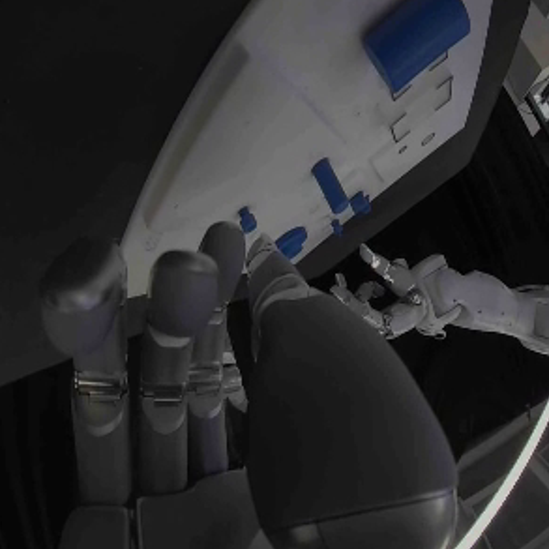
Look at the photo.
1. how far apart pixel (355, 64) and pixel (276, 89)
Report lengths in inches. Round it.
About 3 in, straight-line.
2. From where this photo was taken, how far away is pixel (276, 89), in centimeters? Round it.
11 cm from the camera.
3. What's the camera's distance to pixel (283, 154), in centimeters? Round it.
Looks like 16 cm.
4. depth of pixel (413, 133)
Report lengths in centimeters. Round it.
Its depth is about 25 cm.
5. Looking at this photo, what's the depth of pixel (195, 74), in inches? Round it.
Its depth is about 4 in.
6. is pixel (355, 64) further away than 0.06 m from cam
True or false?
true
